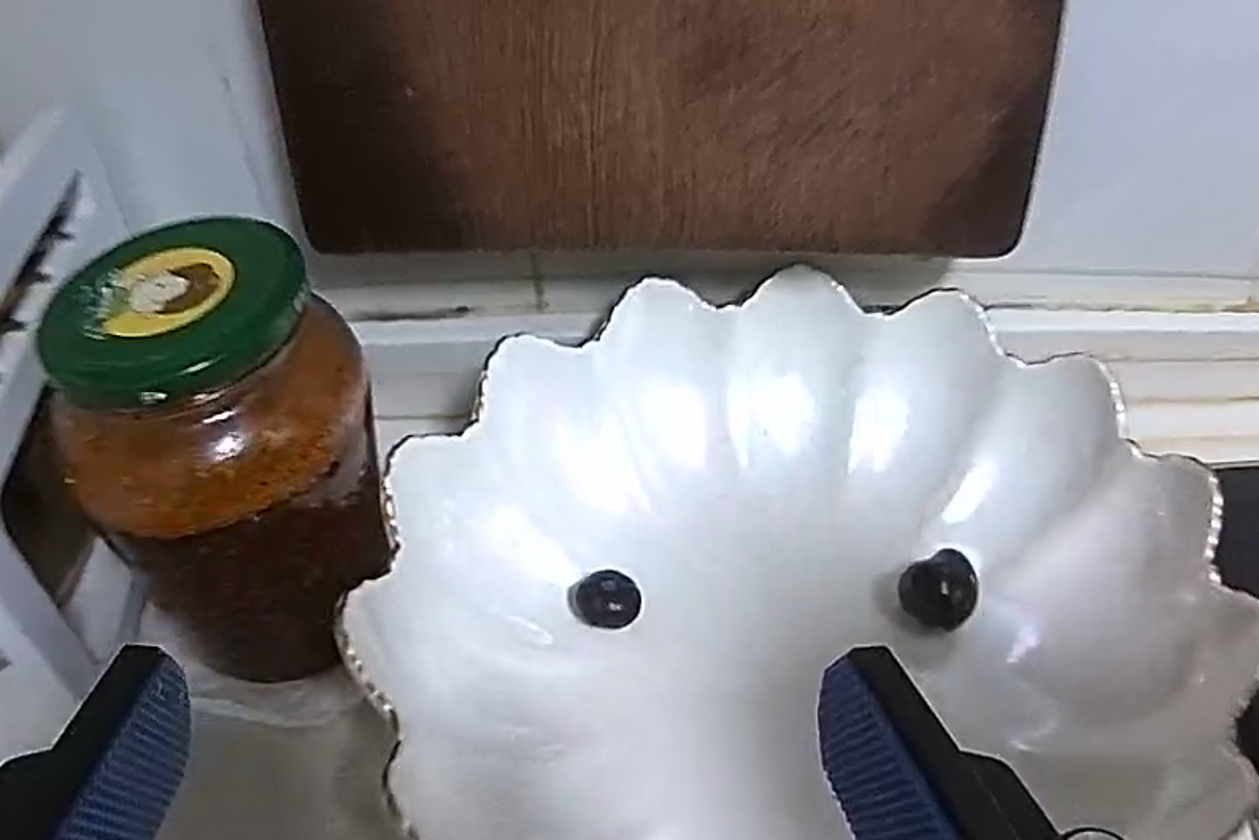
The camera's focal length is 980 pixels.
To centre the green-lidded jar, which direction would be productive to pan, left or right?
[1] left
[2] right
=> [1]
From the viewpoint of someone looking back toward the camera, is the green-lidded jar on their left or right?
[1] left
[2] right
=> [2]
